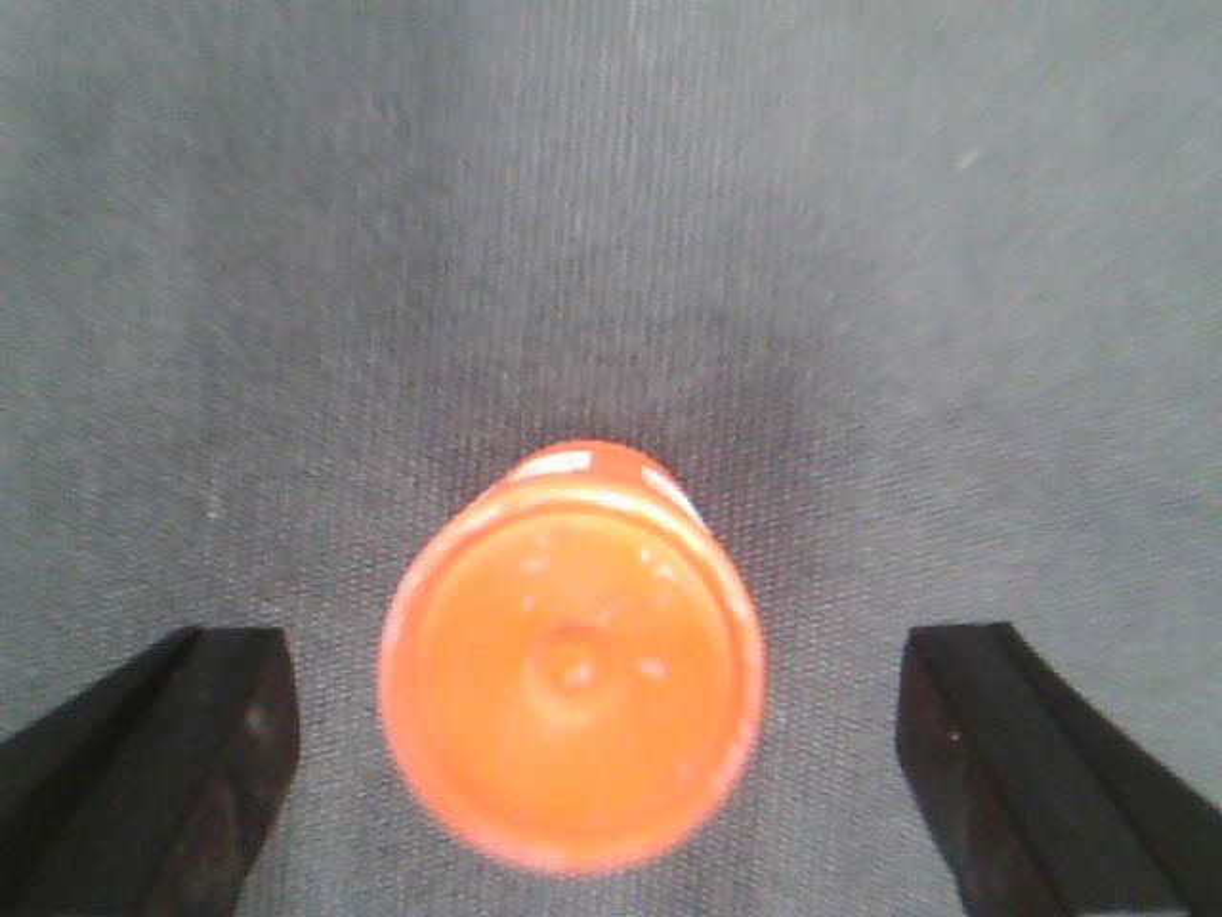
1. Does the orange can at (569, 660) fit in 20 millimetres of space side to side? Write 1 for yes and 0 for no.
0
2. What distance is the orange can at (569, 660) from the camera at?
The depth is 11.4 centimetres.
